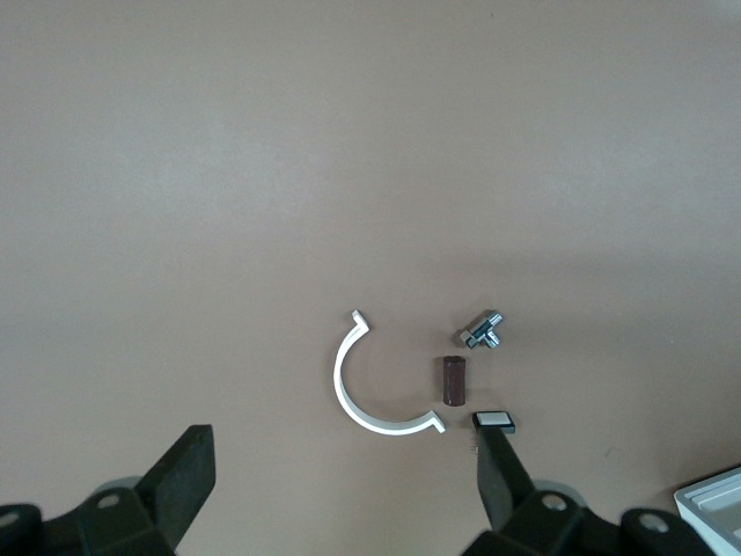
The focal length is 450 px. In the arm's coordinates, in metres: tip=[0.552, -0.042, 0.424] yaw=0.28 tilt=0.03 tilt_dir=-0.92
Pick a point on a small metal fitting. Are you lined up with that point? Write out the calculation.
Small metal fitting: at (479, 333)
Where the gripper would land: (363, 292)
Gap right in the picture ≈ 0.150 m
Gap up in the picture ≈ -0.054 m
Picture right, in the arm's axes = (cos(yaw), sin(yaw)) = (cos(0.28), sin(0.28)) = (0.961, 0.276)
Picture up, in the arm's axes = (-sin(yaw), cos(yaw)) = (-0.276, 0.961)
Move = gap right · picture right + gap up · picture up = 0.150 · (0.961, 0.276) + (-0.054) · (-0.276, 0.961) = (0.159, -0.010) m
New position = tip + move = (0.552, -0.042) + (0.159, -0.010) = (0.711, -0.052) m
Length of the move = √(0.159² + (-0.010)²) = 0.159 m
Lined up (within 0.02 m)? 0.159 ≥ 0.02, so no
